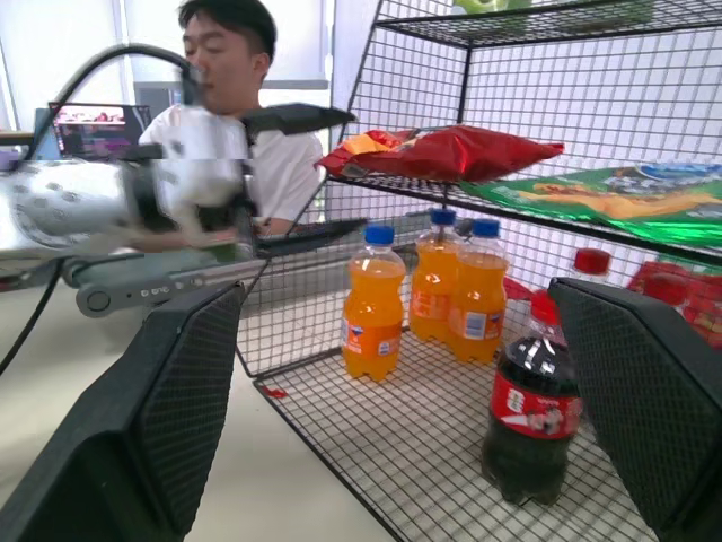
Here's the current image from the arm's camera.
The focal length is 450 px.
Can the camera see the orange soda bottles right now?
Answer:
yes
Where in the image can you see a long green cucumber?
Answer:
no long green cucumber visible
